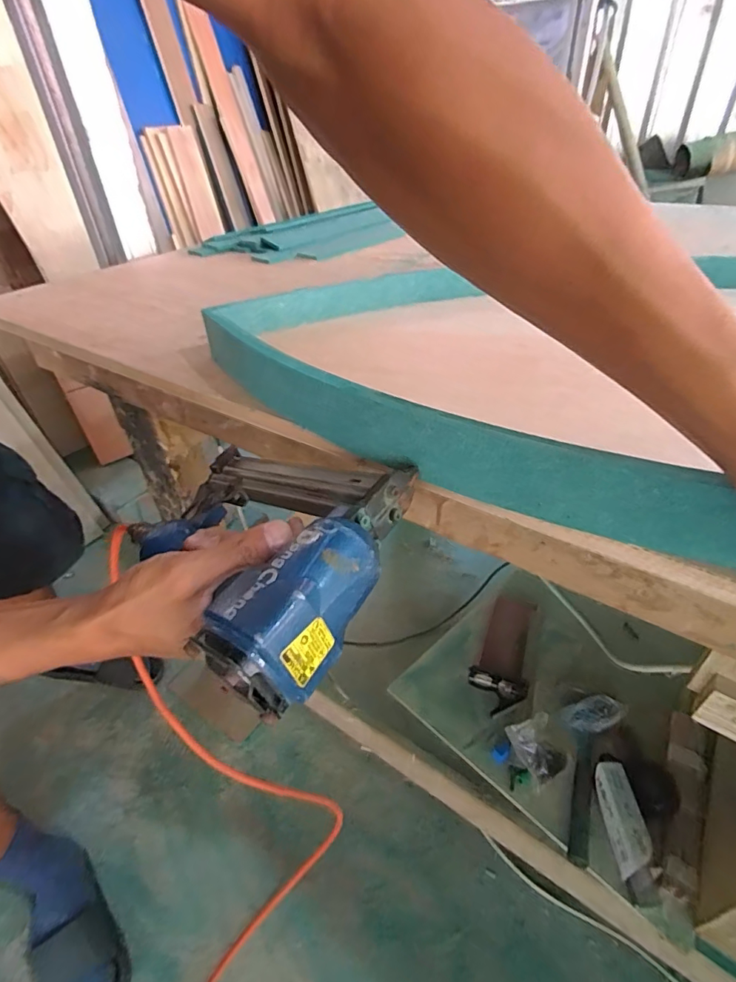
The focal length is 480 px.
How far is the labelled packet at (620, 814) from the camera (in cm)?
66.1
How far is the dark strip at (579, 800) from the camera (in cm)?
72.0
